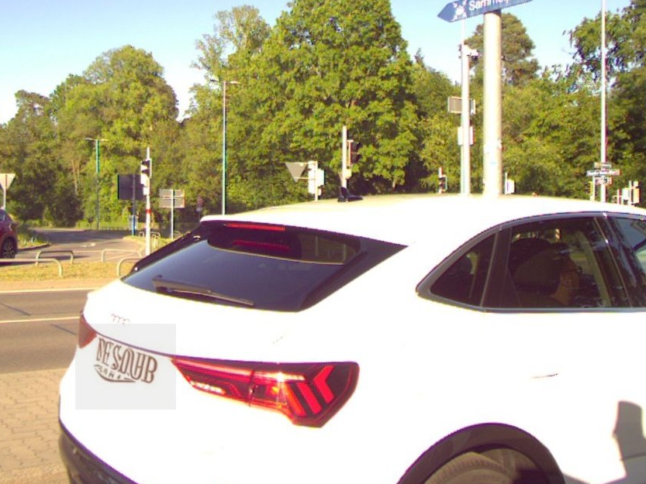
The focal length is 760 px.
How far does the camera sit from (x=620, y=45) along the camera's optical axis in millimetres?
68779

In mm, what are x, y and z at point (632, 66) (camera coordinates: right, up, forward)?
(22199, 12455, 59516)

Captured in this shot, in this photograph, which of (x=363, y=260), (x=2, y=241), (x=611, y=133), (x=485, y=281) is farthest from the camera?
(x=611, y=133)

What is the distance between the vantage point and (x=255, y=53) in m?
79.1

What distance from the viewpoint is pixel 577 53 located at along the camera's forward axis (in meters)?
73.2

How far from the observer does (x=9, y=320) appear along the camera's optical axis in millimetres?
8802

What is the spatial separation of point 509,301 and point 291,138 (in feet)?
201

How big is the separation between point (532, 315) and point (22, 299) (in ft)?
31.7

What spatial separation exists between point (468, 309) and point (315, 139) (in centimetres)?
6005

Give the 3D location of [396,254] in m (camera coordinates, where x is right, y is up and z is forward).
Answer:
(0.23, -0.04, 2.60)

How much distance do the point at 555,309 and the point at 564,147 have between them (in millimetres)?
65177

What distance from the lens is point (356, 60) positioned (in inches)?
2443

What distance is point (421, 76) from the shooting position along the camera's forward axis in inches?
3158

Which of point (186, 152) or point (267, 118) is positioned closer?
point (267, 118)

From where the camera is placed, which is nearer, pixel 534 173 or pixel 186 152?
pixel 534 173

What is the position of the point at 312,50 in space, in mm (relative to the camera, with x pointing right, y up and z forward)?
(-916, 15141, 62806)

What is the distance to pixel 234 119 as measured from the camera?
6918 centimetres

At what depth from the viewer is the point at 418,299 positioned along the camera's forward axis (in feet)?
8.34

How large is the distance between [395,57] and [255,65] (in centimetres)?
1974

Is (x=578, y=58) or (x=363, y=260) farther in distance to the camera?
(x=578, y=58)

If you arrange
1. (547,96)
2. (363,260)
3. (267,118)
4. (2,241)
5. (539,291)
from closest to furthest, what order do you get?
(363,260) → (539,291) → (2,241) → (267,118) → (547,96)

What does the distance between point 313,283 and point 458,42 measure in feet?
71.2

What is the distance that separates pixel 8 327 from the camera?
843 centimetres
